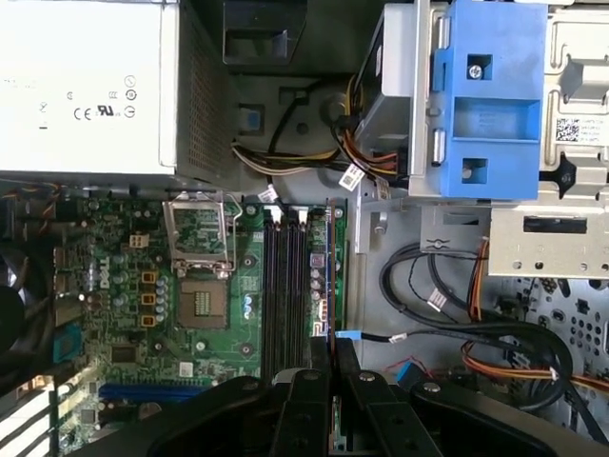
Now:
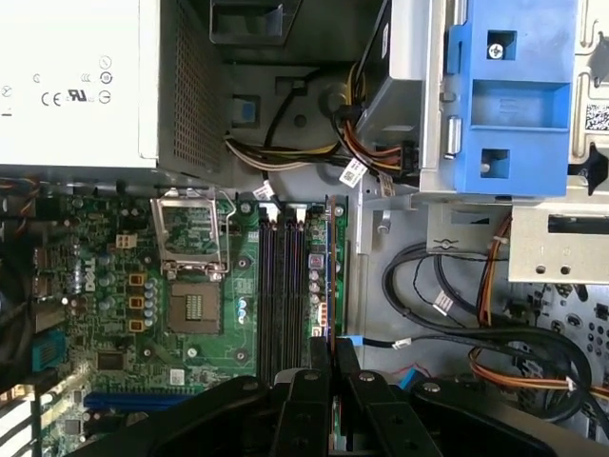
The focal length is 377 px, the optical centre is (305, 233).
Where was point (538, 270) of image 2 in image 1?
[514, 266]
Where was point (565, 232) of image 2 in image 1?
[539, 232]
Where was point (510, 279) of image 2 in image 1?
[490, 274]
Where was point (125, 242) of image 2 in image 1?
[138, 242]
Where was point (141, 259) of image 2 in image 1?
[152, 258]
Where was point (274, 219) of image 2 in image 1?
[278, 220]
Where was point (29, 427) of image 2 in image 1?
[47, 416]
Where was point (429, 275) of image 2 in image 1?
[424, 273]
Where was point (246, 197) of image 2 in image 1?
[252, 200]
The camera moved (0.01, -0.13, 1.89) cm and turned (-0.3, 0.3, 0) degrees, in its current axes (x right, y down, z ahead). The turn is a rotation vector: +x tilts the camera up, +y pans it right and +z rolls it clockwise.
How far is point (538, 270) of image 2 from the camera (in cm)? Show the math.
Match in image 1: (514, 266)
Lens distortion: small
Without the rotation = (514, 266) rotated by (0.3, -0.3, 0) degrees = (511, 264)
Parallax in x = 511 − 538 = -27 px
Pixels from centre = 511 − 305 = 206 px
Depth = (focal length × move right − pixels from centre × move ahead) ÷ parallax = (377 × 0.01 − 206 × 1.89) ÷ (-27) = (3.77 − 389.34) ÷ (-27) = -385.57 ÷ (-27) = 14.3 cm
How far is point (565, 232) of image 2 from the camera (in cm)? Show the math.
Match in image 1: (539, 232)
Lens distortion: small
Without the rotation = (539, 232) rotated by (0.3, -0.3, 0) degrees = (536, 230)
Parallax in x = 536 − 565 = -29 px
Pixels from centre = 536 − 305 = 231 px
Depth = (focal length × move right − pixels from centre × move ahead) ÷ parallax = (377 × 0.01 − 231 × 1.89) ÷ (-29) = (3.77 − 436.59) ÷ (-29) = -432.82 ÷ (-29) = 14.9 cm
